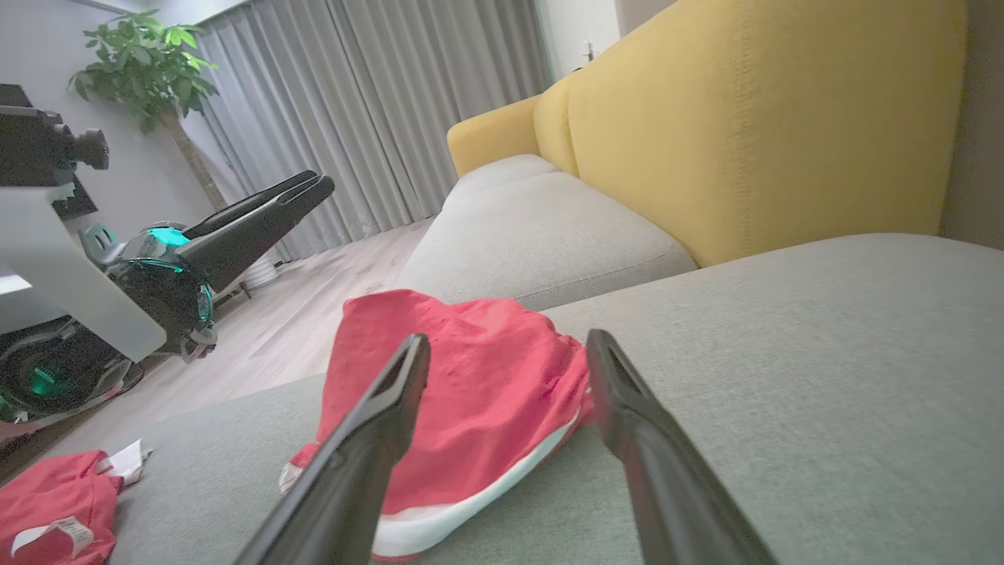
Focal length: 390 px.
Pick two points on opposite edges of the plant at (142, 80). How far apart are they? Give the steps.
True span ≈ 62.5 cm
Endpoints: (129, 114), (165, 25)
Span in pixels = √((165 - 129)² + (114 - 25)²) = 96 px
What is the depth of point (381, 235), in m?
3.52
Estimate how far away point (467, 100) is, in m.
3.24
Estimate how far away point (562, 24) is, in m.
2.32
